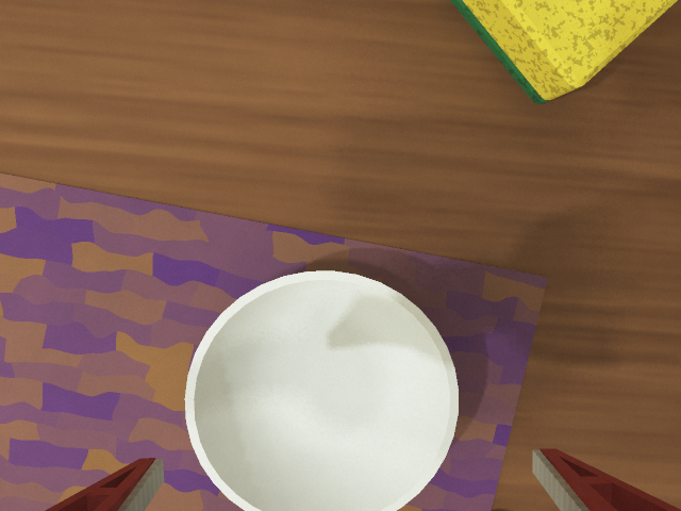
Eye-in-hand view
- depth of the bowl at (321, 396)
No need to be exact. Say it as you would aloud.
- Eighteen centimetres
- Please determine how far apart the bowl at (321, 396) and the spot at (22, 419) are. No need to be exact. Say it as you would aloud.
- Twelve centimetres
- From where this photo was taken, how far away is the spot at (22, 419)? No need to be exact. Say it as you would aloud.
- Eighteen centimetres
- What's the camera's distance to the spot at (485, 483)? No need to be exact. Say it as you would aloud.
- Nineteen centimetres
- Now find how far the spot at (344, 390) is from the spot at (334, 109). No need to be exact. Say it as you would aloud.
- Eleven centimetres
- Length of the straight line joining the spot at (485, 483) and the spot at (252, 39)? No need to be exact. Say it as you would aloud.
- Twenty centimetres
